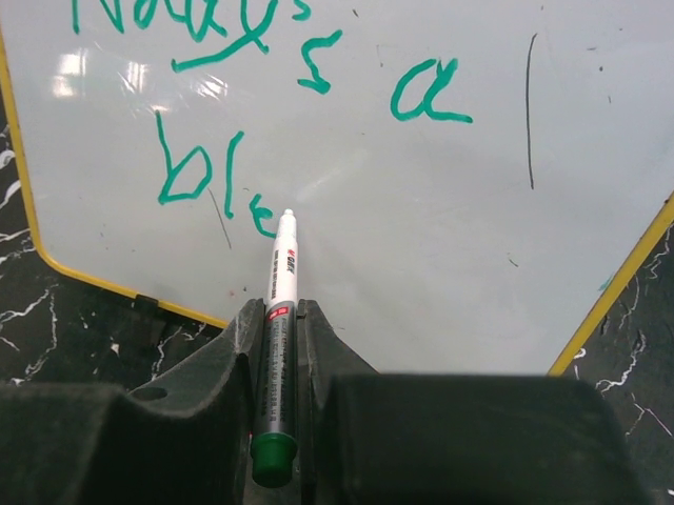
Give me the depth of the white marker near column 281, row 284. A rough figure will do.
=> About 15 centimetres from the camera.
Please tell me the depth of the whiteboard near column 447, row 210 as seen from the camera. A rough figure will do.
=> It's 19 centimetres away.
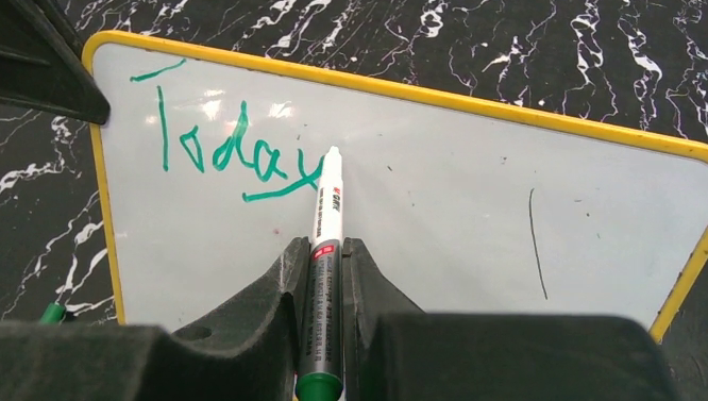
Give me the depth of the thin dark stroke near column 535, row 244. A rough figure will do.
=> About 20 centimetres from the camera.
Please tell me the depth of the green marker near column 323, row 243 as seen from the camera. A rough figure will do.
=> It's 14 centimetres away.
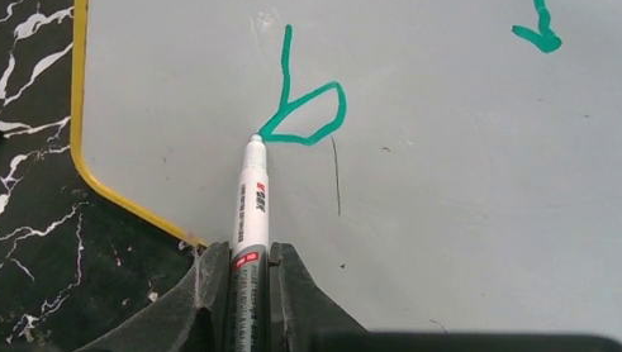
Give me the depth of the green marker near column 250, row 200. A rough figure will do.
=> About 16 centimetres from the camera.
Please tell me the depth of the point at column 346, row 247 as seen from the camera. A rough figure will do.
=> It's 22 centimetres away.
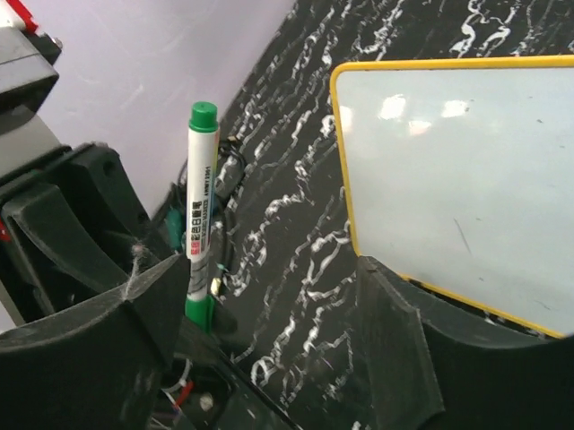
Give me the depth of the marker near column 198, row 224. A rough figure will do.
=> About 16 centimetres from the camera.
Please tell me the depth of the point at column 455, row 211 as seen from the camera. A rough figure will do.
=> It's 31 centimetres away.
